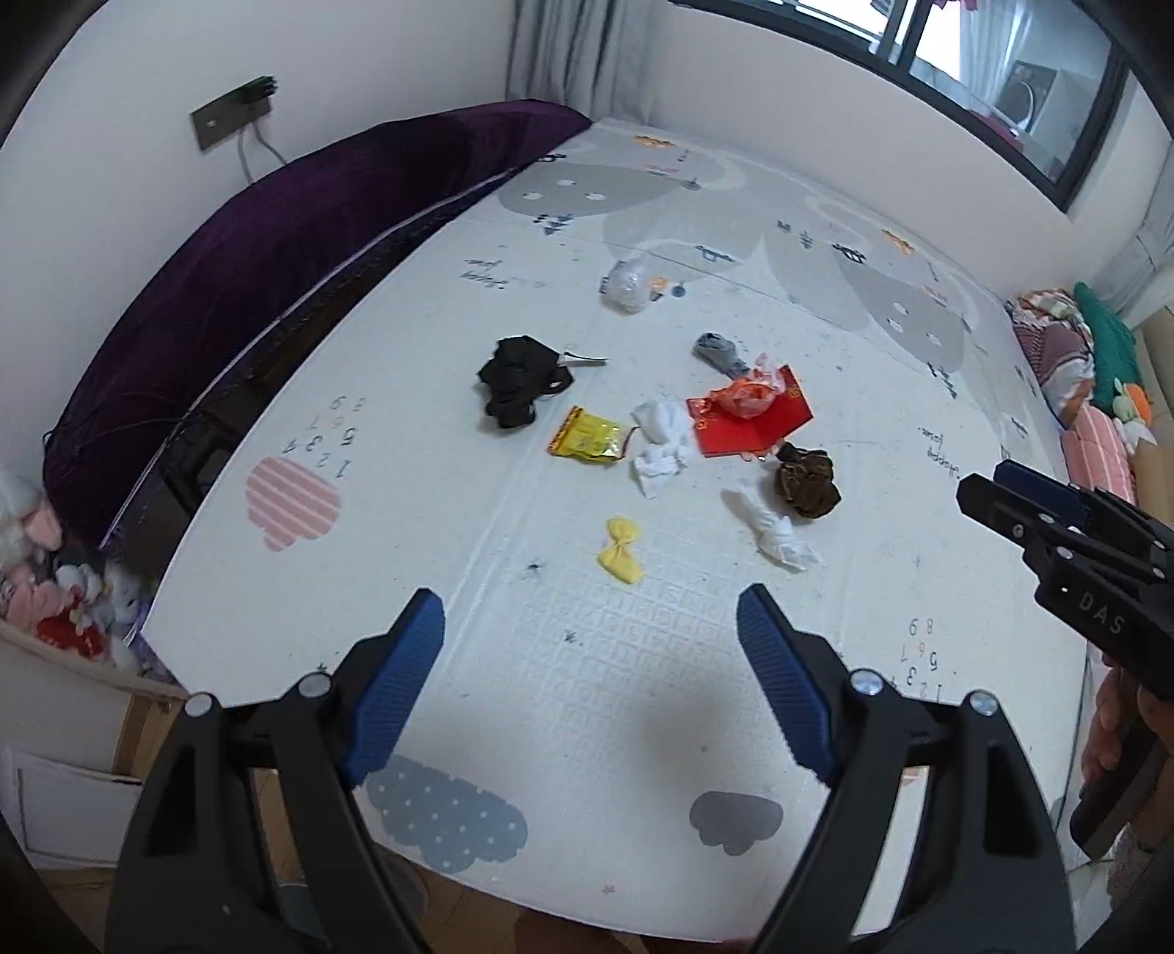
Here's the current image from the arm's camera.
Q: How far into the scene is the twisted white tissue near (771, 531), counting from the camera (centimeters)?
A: about 46 cm
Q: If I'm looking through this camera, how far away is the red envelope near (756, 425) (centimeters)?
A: about 54 cm
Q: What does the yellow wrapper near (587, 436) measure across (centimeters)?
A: about 8 cm
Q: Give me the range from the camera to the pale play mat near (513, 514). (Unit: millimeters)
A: about 461 mm
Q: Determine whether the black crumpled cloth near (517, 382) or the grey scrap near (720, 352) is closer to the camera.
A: the black crumpled cloth
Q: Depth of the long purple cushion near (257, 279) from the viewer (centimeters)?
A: about 47 cm
